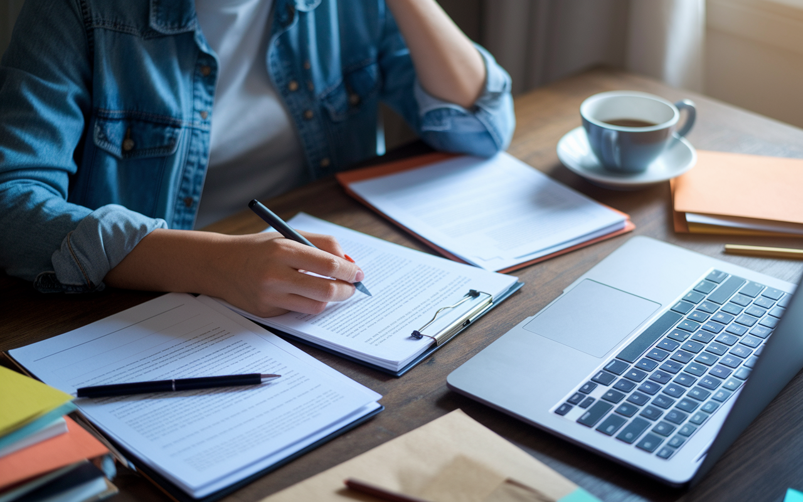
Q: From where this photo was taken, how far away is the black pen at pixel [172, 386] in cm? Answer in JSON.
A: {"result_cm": 66.0}
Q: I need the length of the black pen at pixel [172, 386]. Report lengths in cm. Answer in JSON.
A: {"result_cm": 14.6}
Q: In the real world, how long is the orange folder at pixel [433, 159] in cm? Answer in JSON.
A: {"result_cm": 31.6}
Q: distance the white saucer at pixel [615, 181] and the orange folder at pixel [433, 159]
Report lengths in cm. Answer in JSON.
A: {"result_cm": 19.8}
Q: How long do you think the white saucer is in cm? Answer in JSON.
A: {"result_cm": 13.6}
